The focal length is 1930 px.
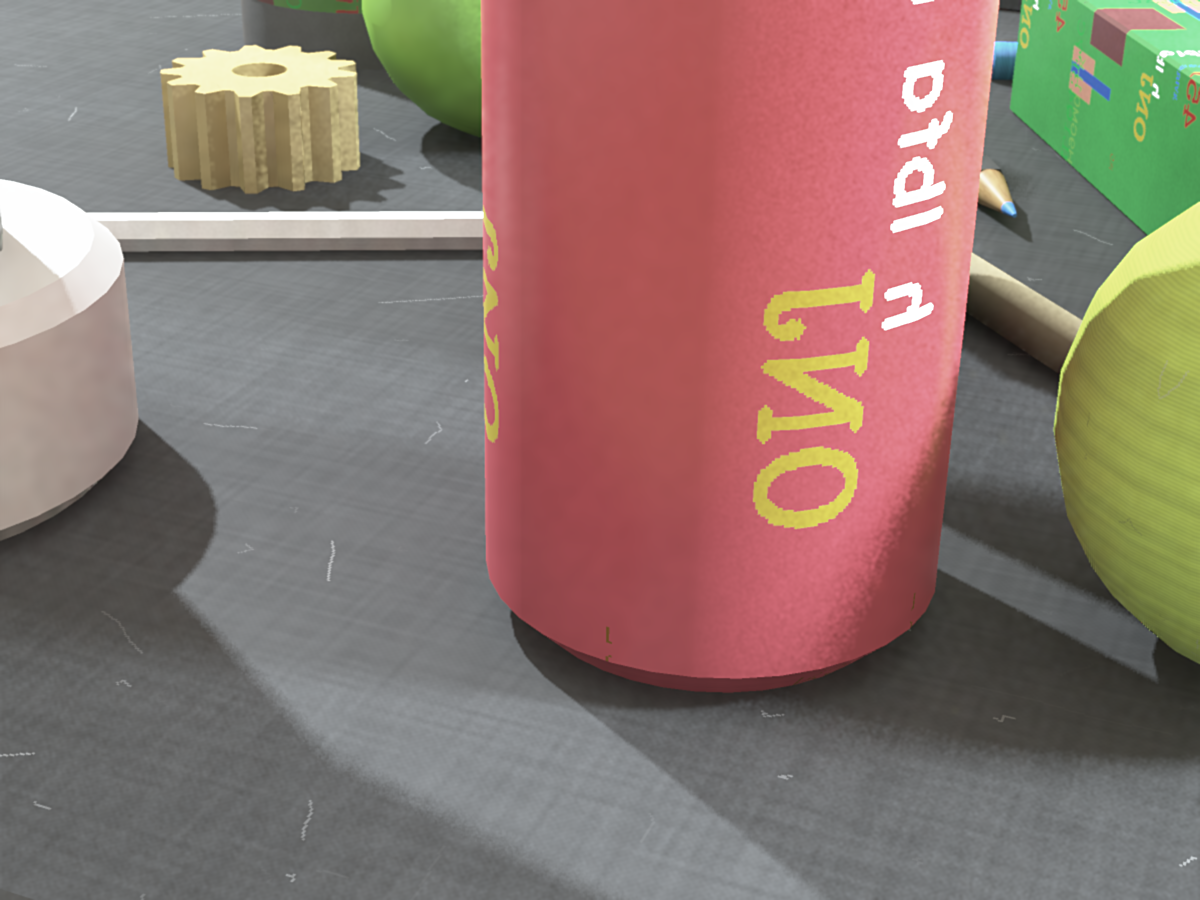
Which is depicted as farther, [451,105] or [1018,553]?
[451,105]

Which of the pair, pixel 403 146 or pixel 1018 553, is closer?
pixel 1018 553

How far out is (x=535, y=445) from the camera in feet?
0.778

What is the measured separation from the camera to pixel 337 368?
1.105ft

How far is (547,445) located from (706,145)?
0.148ft

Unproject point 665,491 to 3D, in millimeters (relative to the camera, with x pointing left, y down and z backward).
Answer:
(-8, 5, -229)

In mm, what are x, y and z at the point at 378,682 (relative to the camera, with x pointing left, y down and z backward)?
(28, 30, -248)

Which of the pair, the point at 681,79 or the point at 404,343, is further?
the point at 404,343

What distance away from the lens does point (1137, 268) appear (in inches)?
9.40

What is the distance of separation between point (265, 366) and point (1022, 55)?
231mm

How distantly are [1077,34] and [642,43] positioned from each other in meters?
0.262

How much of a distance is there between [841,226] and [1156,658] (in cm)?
8.2

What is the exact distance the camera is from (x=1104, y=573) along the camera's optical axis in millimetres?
244

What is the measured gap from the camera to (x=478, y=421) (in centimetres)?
31.9

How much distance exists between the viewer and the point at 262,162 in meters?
0.421

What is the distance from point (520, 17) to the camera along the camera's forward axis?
0.216 m

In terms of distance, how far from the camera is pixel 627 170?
21.3 cm

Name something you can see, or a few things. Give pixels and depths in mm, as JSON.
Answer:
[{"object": "gear", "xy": [261, 118], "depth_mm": 417}]
